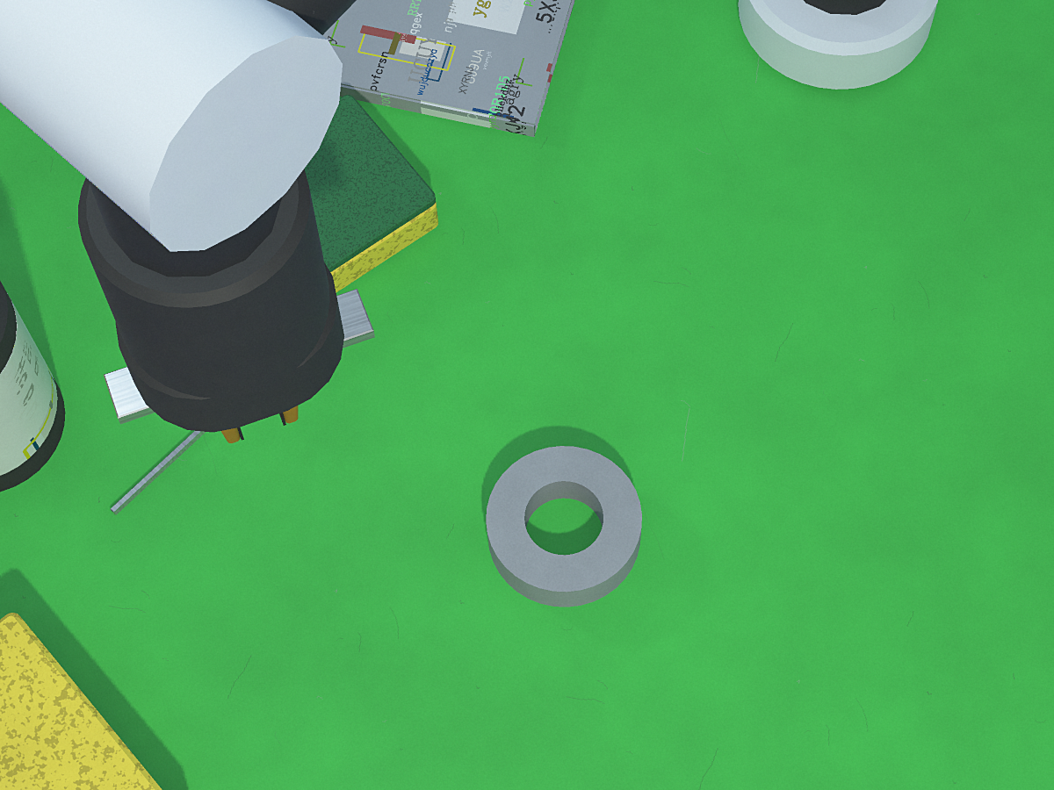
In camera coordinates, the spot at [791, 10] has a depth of 908 millimetres.
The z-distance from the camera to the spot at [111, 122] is 505 millimetres.
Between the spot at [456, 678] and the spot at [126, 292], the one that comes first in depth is the spot at [126, 292].
